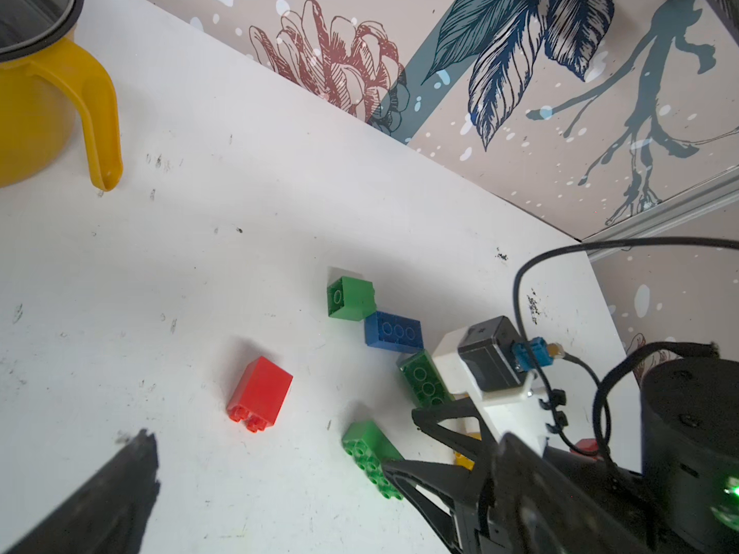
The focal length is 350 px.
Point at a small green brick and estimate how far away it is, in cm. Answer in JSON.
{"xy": [350, 293], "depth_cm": 34.7}
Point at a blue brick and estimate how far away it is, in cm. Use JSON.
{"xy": [392, 332], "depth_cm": 37.0}
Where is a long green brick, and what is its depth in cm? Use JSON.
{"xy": [419, 370], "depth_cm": 36.8}
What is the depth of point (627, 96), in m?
0.55
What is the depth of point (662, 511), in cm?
16.3
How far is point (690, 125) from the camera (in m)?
0.58
